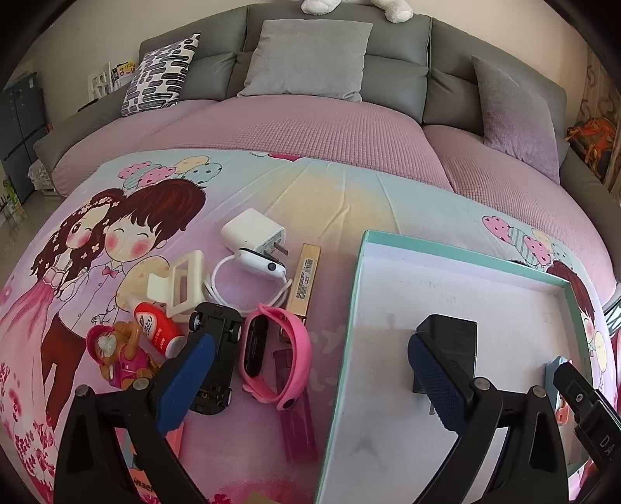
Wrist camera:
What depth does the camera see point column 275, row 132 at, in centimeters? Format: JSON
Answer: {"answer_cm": 40.7}
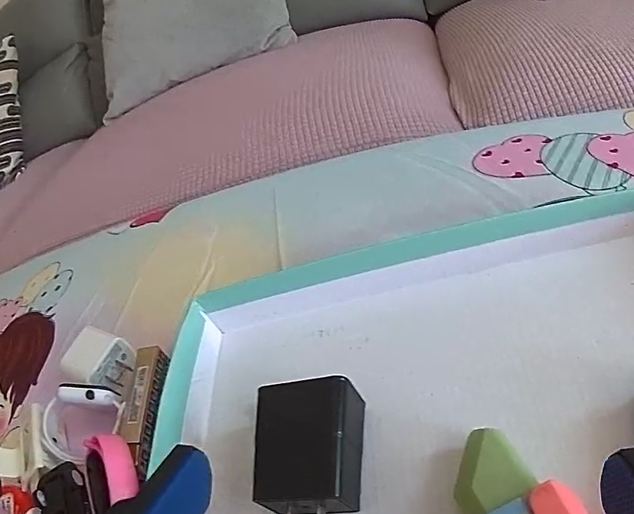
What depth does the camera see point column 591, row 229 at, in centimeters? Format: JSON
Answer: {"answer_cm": 21.4}
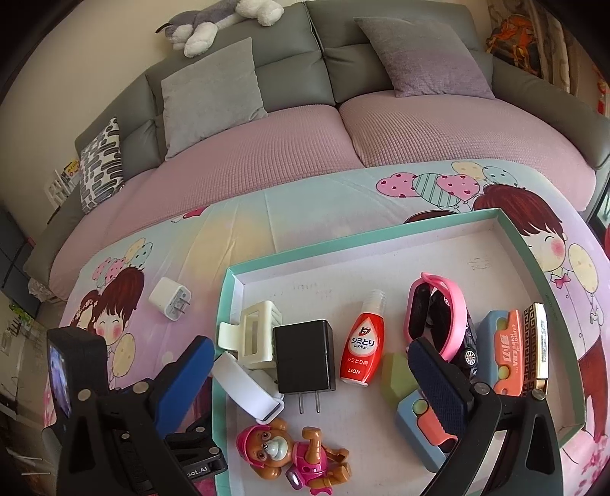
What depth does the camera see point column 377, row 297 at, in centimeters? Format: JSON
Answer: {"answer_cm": 17.9}
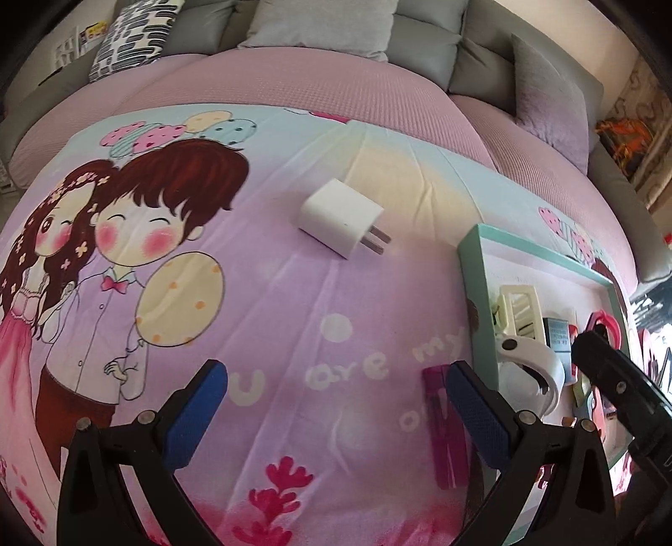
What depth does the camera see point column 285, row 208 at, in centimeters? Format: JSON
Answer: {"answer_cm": 17.8}
